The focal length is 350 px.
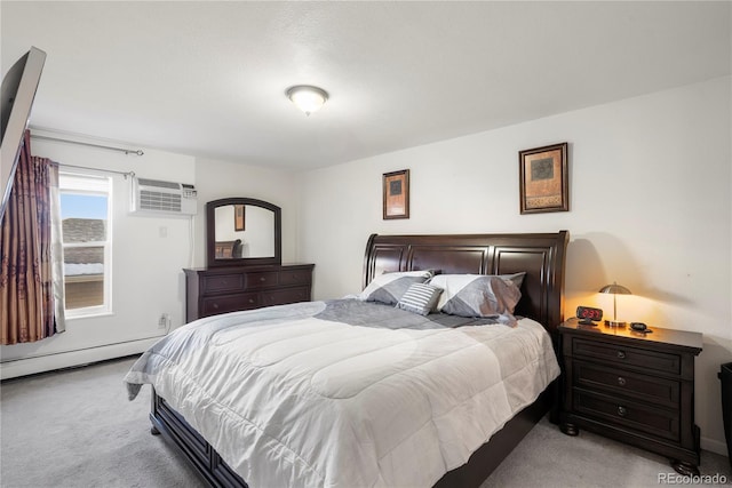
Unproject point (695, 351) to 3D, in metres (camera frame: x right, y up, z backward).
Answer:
(1.83, -0.60, -1.93)

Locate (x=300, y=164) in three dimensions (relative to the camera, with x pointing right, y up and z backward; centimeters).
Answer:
(-90, 110, -478)

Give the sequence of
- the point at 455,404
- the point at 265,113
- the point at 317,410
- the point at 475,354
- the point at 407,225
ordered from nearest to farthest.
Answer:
the point at 317,410 → the point at 455,404 → the point at 475,354 → the point at 265,113 → the point at 407,225

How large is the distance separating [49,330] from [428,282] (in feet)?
11.8

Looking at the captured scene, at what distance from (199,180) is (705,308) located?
4958mm

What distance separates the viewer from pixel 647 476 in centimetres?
194

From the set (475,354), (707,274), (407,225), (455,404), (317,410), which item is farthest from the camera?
(407,225)

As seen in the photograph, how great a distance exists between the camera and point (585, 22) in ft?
5.57

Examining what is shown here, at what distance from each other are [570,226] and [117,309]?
179 inches

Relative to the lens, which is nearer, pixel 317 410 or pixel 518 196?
pixel 317 410

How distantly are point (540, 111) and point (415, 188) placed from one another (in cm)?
143

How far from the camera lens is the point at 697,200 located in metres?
2.28

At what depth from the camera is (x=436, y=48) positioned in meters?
1.93

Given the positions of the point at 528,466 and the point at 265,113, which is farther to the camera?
the point at 265,113

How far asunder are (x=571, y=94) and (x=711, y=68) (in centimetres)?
74

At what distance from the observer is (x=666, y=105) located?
7.86ft

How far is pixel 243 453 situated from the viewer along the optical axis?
4.68 ft

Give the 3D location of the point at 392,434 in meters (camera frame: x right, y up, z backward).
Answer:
(0.10, -0.69, -1.25)

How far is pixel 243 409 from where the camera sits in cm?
151

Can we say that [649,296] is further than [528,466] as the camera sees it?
Yes

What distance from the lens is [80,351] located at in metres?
3.56

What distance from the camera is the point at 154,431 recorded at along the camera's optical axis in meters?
2.33

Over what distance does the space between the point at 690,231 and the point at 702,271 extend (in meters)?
0.27
